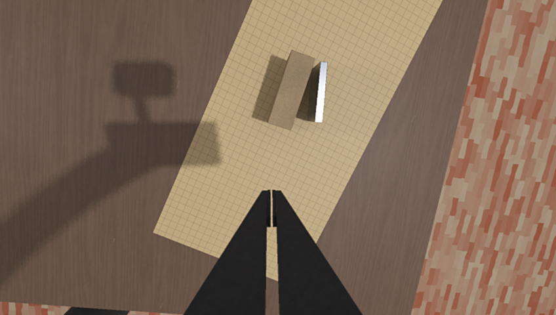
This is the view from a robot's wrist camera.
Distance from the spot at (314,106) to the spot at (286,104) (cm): 5
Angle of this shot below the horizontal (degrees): 80
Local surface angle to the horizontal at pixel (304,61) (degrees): 0
